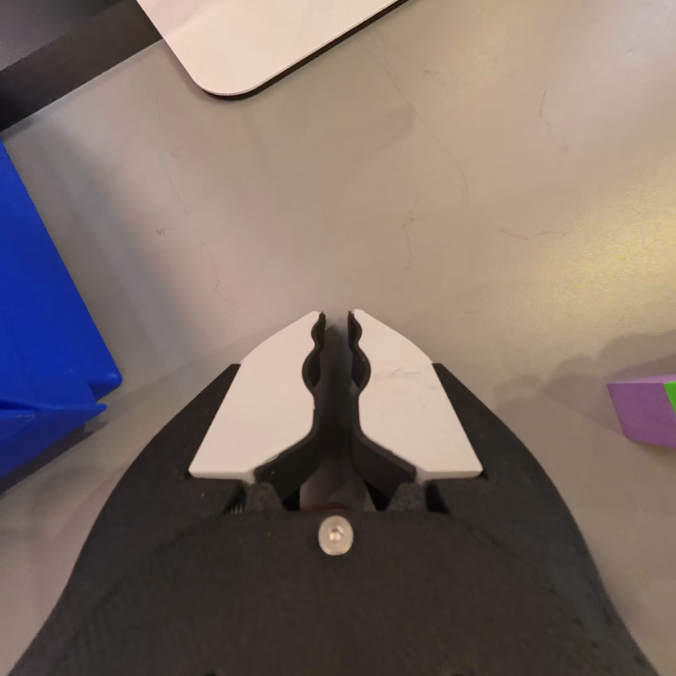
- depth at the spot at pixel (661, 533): 12.0 centimeters
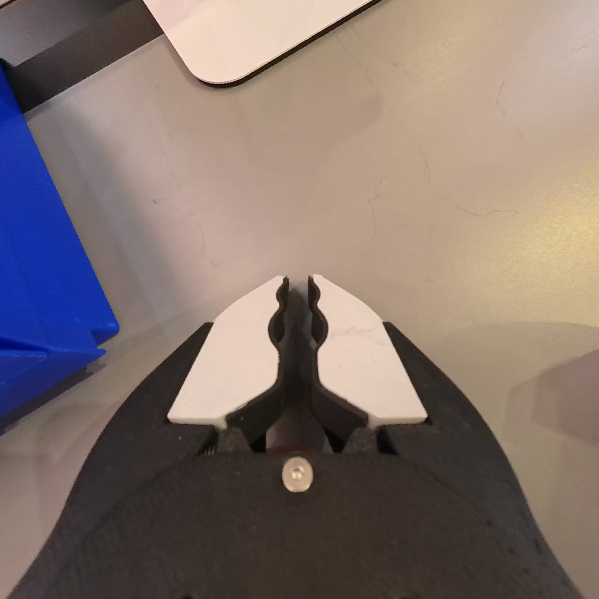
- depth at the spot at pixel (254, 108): 17.3 centimeters
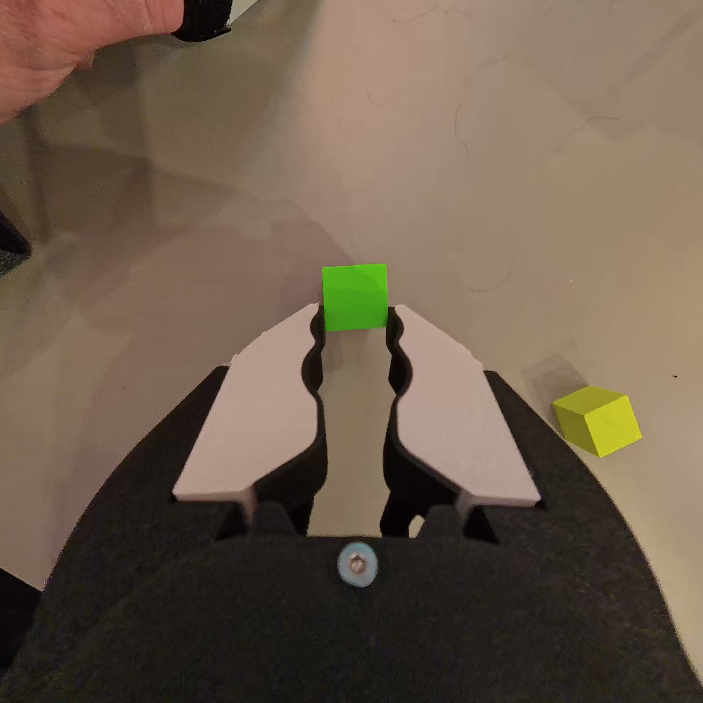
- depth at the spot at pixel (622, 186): 18.1 centimeters
